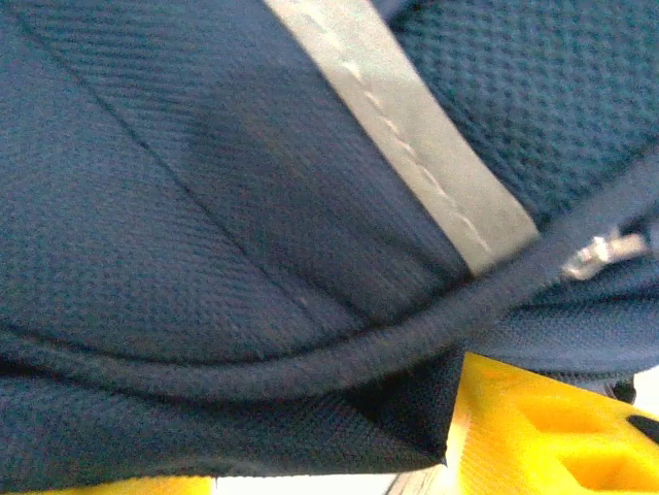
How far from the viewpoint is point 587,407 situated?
0.067 m

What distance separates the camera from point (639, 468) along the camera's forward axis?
54 millimetres

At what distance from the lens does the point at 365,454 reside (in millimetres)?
63

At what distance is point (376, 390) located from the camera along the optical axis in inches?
2.71

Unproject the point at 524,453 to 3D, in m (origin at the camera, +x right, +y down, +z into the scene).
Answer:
(0.028, 0.029, 0.056)

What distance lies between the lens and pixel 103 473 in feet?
0.169

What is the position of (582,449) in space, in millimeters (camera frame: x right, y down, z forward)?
(37, 30, 59)

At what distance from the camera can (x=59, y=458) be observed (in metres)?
0.053

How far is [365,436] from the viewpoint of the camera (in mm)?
64

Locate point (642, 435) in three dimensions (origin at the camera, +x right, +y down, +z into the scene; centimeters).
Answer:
(4.7, 2.8, 6.0)

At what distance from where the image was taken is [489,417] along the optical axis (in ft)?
0.214

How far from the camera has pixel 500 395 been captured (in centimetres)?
7.0
